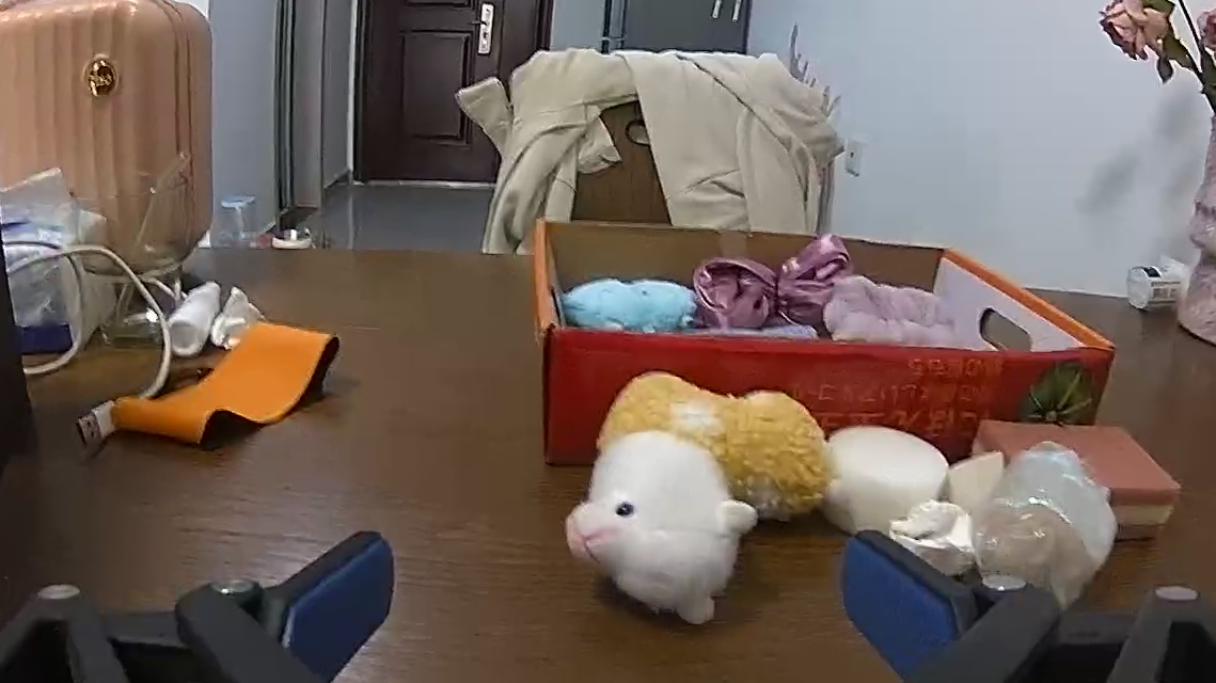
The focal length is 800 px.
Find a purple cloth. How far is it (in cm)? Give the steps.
Pixel: (745, 296)
Edge pixels: (697, 308), (840, 278)
Size in the image = √((840 − 697)² + (308 − 278)²) = 146 px
True size ≈ 10.1 cm
Depth = focal length × true size ÷ size in the image = 800 × 10.1 ÷ 146 = 55.3 cm
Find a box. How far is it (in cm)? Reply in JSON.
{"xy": [1048, 368], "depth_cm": 39.1}
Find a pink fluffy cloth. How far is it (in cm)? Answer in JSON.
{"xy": [865, 311], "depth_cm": 49.7}
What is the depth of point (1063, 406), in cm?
40.3
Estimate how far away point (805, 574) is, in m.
0.314
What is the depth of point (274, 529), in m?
0.308
